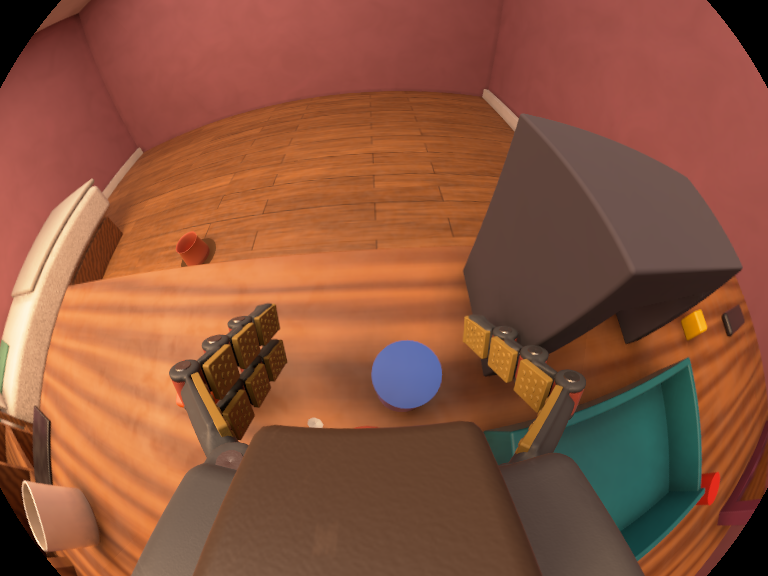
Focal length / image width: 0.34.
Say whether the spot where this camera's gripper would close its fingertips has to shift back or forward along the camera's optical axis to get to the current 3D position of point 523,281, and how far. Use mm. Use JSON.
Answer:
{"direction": "back", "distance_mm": 40}

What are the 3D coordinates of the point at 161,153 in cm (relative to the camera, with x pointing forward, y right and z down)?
(221.9, -293.7, -177.5)

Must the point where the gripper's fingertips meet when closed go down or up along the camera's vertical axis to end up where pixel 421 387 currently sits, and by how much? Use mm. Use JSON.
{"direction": "down", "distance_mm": 25}

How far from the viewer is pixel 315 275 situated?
23.6 centimetres

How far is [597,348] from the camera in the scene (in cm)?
19.2

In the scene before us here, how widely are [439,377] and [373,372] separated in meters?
0.036

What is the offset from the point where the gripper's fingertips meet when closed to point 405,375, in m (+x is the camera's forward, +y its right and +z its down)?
(-0.033, 0.015, 0.019)

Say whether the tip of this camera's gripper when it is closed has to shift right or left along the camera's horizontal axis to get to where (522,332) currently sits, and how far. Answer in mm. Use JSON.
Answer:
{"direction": "right", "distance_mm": 80}

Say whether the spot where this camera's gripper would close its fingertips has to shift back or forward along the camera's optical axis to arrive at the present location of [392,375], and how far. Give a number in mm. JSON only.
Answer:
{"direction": "back", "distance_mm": 32}

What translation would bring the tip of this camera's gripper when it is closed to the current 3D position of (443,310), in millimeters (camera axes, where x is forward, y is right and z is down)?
(51, 54, -9)

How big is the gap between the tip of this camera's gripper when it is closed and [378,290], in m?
0.066

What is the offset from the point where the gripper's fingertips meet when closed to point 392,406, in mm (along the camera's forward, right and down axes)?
(-33, 8, 37)

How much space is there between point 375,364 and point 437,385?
0.116ft

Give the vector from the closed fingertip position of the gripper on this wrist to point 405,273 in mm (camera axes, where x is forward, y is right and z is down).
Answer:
(69, 23, -41)

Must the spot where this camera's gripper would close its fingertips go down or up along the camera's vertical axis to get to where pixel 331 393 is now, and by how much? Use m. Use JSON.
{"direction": "down", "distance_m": 0.052}

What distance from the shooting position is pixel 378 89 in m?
2.439

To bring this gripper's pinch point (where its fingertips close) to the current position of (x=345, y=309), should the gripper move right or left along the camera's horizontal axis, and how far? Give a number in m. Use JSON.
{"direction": "left", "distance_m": 0.029}

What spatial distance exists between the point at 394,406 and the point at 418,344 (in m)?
0.037

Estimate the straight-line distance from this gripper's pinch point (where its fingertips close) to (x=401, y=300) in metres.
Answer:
0.061

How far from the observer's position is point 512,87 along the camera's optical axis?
187.5 cm
